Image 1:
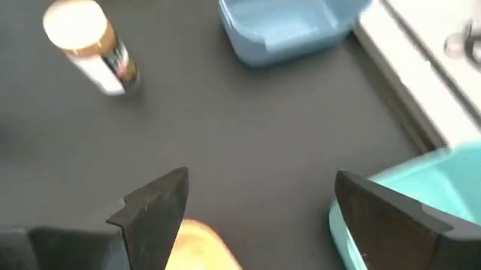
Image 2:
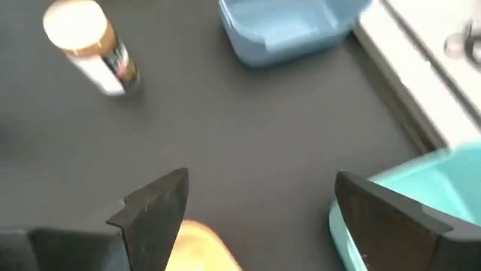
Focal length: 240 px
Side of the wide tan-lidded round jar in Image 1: left.
